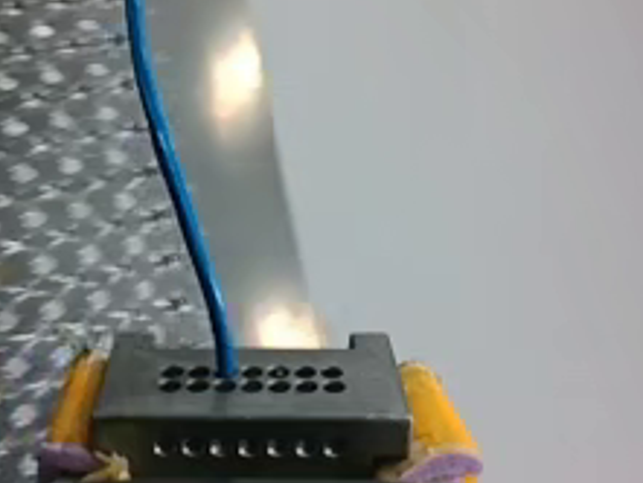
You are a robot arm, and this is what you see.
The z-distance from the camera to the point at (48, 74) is 0.372 meters.
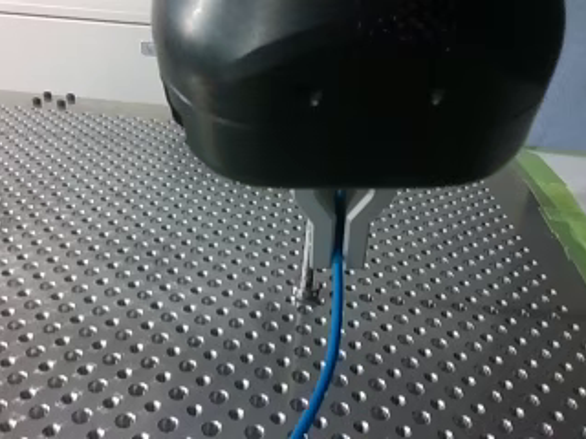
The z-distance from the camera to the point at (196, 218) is 0.453 meters.
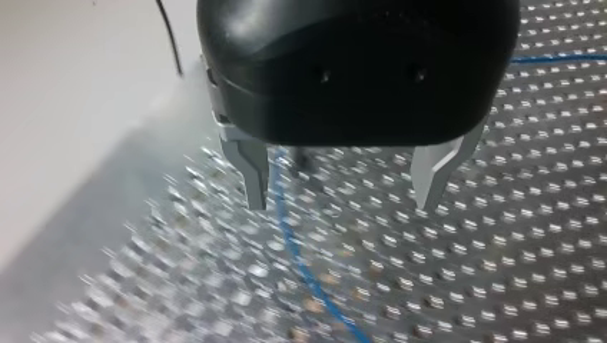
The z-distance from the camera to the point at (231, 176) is 0.295 meters.
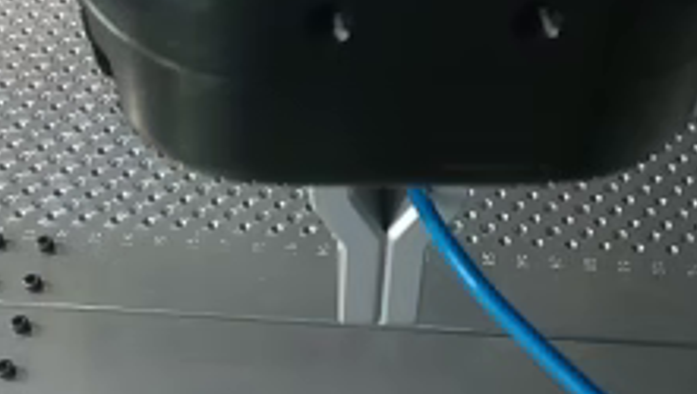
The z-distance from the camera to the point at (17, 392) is 0.480 meters.
